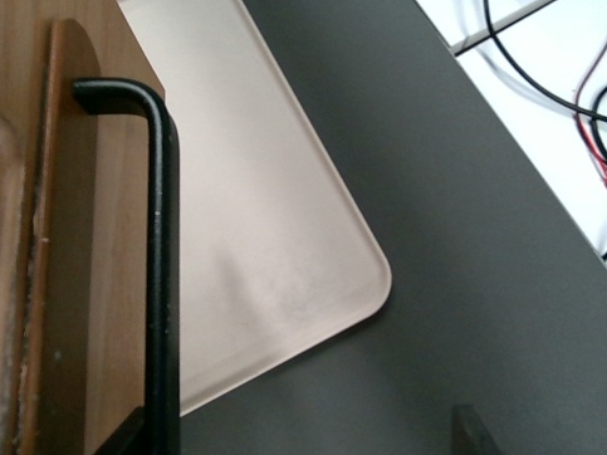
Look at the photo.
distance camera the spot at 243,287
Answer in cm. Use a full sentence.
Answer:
The distance from the camera to the spot at 243,287 is 40.1 centimeters.
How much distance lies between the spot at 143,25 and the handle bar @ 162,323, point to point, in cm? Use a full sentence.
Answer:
The straight-line distance between the spot at 143,25 and the handle bar @ 162,323 is 41.4 centimeters.
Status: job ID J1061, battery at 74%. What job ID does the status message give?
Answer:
The job ID is J1061.
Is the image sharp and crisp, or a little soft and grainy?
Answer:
A little soft and grainy
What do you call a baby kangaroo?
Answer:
A joey
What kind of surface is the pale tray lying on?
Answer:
It is lying on a flat, dark grey surface.
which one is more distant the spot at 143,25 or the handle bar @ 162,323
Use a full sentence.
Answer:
From the camera's viewpoint, the farther of the spot at 143,25 and the handle bar @ 162,323 is the spot at 143,25.
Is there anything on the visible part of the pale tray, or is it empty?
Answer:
It looks empty
